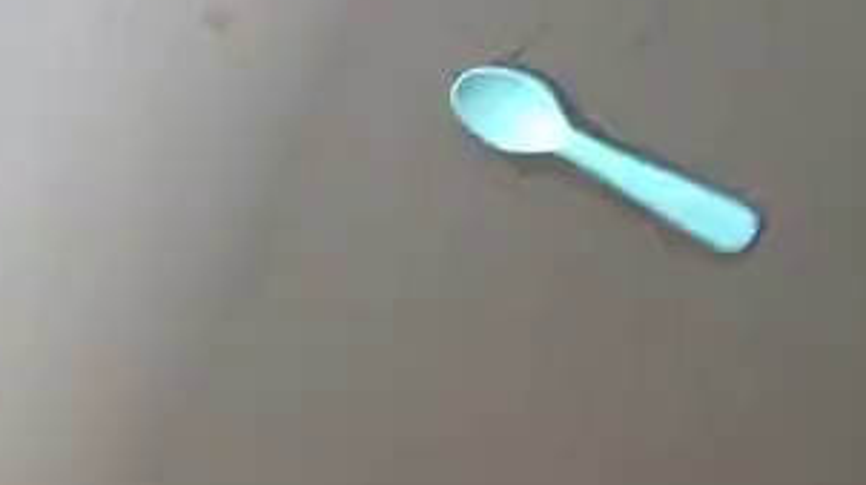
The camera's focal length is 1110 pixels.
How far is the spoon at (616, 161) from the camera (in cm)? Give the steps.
Real size ≈ 16.0 cm
Opposite edges: (454, 81), (757, 232)
Size in pixels = √((757 − 454)² + (232 − 81)²) = 339 px
Depth = focal length × real size / size in pixels = 1110 × 16.0 / 339 = 52.4 cm
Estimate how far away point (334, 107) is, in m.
0.505
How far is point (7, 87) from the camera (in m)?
0.509
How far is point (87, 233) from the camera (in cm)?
53.5
